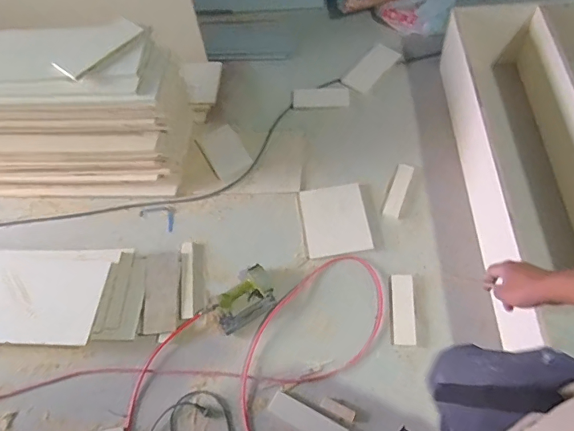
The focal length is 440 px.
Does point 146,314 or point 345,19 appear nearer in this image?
point 146,314

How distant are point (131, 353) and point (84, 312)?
223 mm

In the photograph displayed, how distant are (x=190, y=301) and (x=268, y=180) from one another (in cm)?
60.8

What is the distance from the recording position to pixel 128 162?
184.4 cm

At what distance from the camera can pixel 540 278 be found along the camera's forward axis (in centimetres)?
55.3

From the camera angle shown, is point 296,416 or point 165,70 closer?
point 296,416

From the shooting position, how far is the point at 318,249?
1681 millimetres

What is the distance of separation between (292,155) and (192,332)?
88.7 centimetres

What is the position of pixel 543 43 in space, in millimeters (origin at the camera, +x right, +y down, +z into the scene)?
(1079, -723, 1804)

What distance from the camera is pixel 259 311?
1.572 metres

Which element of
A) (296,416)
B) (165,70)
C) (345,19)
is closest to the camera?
(296,416)

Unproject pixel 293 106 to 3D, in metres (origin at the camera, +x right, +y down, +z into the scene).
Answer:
(0.034, -0.521, 2.137)

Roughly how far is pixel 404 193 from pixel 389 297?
1.493 feet

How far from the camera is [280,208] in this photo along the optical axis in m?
1.816

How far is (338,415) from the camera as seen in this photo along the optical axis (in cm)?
136.2

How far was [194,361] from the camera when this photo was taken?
1.534 metres

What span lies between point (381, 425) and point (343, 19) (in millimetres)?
2070

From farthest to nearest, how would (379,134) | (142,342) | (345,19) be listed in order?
(345,19) → (379,134) → (142,342)

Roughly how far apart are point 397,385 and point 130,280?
1.008 m

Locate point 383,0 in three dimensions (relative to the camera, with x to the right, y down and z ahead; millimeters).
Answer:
(525, -1158, 2383)

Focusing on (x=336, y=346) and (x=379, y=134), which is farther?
(x=379, y=134)

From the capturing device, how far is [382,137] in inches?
75.23

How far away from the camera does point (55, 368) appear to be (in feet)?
5.065
